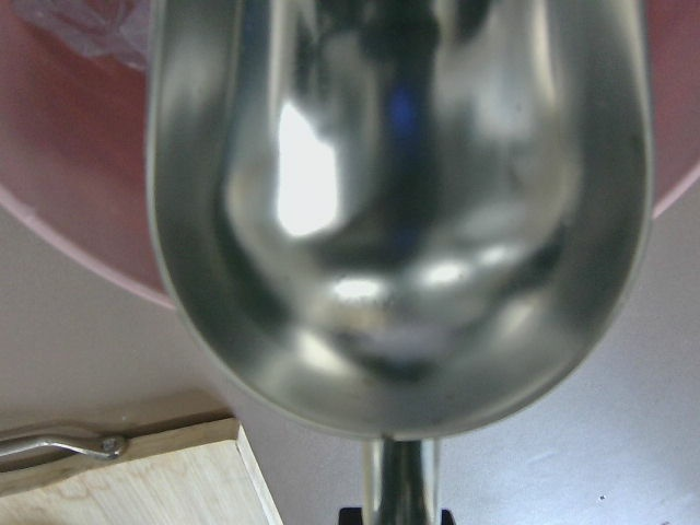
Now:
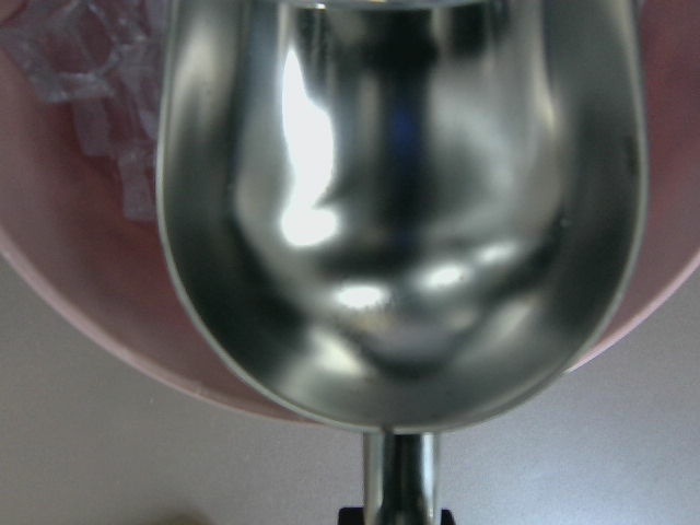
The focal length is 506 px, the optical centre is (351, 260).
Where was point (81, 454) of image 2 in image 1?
[97, 323]
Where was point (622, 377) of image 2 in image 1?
[642, 296]
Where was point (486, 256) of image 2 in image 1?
moved
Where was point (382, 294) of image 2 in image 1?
moved
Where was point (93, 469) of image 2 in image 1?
[109, 339]
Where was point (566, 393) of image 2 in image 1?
hidden
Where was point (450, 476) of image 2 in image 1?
hidden
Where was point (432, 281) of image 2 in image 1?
moved
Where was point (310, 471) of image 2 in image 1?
hidden
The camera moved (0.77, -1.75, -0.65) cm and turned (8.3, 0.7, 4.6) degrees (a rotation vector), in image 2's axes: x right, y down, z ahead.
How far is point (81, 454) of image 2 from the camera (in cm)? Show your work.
In image 1: (97, 323)
Lens distortion: small
Without the rotation = (97, 323) rotated by (-8.3, -0.7, -4.6) degrees = (90, 421)
Parallax in y = 421 − 454 = -33 px
Pixels from centre = 421 − 260 = 161 px
Depth = (focal length × move down − pixels from centre × move ahead) / parallax = (506 × (-1.75) − 161 × (-0.65)) / (-33) = (-885.5 − (-104.65)) / (-33) = -780.85 / (-33) = 23.7 cm
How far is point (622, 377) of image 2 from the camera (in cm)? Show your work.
In image 1: (642, 296)
Lens distortion: small
Without the rotation = (642, 296) rotated by (-8.3, -0.7, -4.6) degrees = (644, 347)
Parallax in y = 347 − 377 = -30 px
Pixels from centre = 347 − 260 = 87 px
Depth = (focal length × move down − pixels from centre × move ahead) / parallax = (506 × (-1.75) − 87 × (-0.65)) / (-30) = (-885.5 − (-56.55)) / (-30) = -828.95 / (-30) = 27.6 cm
